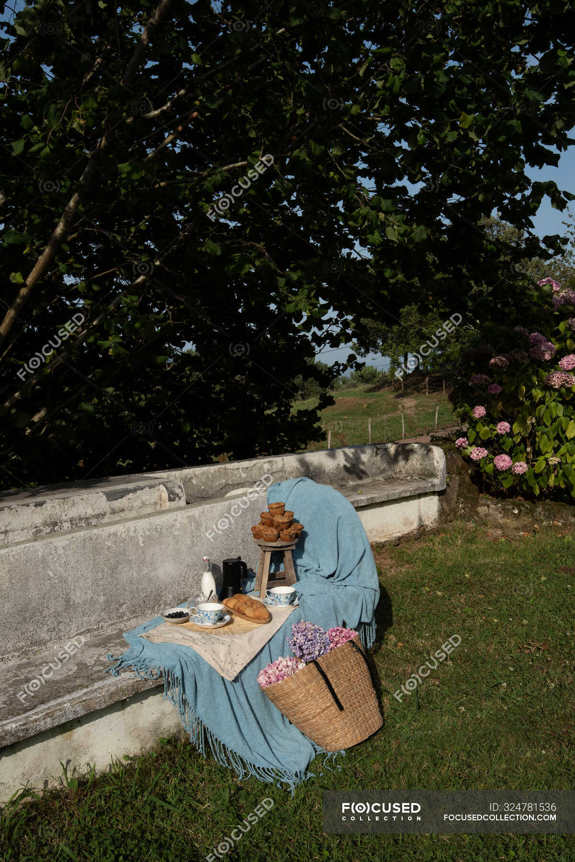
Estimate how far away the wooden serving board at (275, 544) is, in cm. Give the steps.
Edge pixels: (253, 540), (298, 540)
Real span ≈ 29.9 cm
Span in pixels = 298 − 253 = 45 px
Focal length ≈ 620 px
Distance from the camera = focal length × real span / span in pixels = 620 × 29.9 / 45 = 412.0 cm
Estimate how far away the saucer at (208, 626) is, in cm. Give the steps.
Edge pixels: (189, 622), (231, 619)
Real span ≈ 23.8 cm
Span in pixels = √((231 − 189)² + (622 − 619)²) = 42 px
Distance from the camera = focal length × real span / span in pixels = 620 × 23.8 / 42 = 351.3 cm
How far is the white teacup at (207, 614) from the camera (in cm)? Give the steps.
Edge pixels: (190, 617), (230, 617)
Real span ≈ 23.4 cm
Span in pixels = 230 − 190 = 40 px
Distance from the camera = focal length × real span / span in pixels = 620 × 23.4 / 40 = 362.7 cm
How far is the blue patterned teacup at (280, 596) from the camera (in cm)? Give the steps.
Edge pixels: (265, 597), (297, 596)
Real span ≈ 20.4 cm
Span in pixels = √((297 − 265)² + (597 − 596)²) = 32 px
Distance from the camera = focal length × real span / span in pixels = 620 × 20.4 / 32 = 395.2 cm
